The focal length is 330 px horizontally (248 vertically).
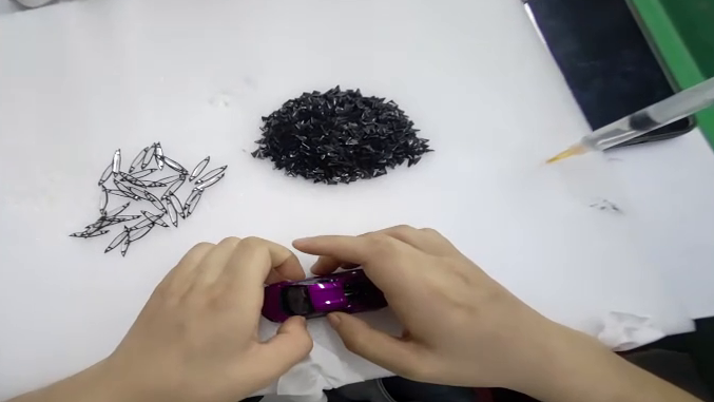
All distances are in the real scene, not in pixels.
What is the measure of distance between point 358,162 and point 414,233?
0.07 meters

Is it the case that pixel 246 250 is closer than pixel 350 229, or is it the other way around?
pixel 246 250

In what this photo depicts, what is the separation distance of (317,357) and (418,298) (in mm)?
79

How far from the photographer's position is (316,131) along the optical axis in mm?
227

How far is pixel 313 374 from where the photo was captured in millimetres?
168

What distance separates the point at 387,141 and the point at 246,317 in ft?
0.55

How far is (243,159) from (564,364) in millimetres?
217

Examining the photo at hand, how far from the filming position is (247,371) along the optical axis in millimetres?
119

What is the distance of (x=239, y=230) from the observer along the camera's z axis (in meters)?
0.20

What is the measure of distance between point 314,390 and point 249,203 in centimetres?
15.1

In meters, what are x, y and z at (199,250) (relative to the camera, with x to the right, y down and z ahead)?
(-0.081, 0.032, 0.163)

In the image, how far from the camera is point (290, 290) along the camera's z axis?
0.18 meters

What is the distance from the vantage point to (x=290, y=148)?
22.3cm

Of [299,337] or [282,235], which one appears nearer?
[299,337]

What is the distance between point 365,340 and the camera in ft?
0.50

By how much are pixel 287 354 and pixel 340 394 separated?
198mm

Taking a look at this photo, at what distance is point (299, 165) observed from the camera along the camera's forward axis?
22.2 cm

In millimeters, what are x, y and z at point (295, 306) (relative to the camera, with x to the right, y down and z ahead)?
(-31, 77, 175)

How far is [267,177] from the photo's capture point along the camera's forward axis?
218mm

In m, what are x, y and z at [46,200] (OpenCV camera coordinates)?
(-0.197, -0.007, 0.175)
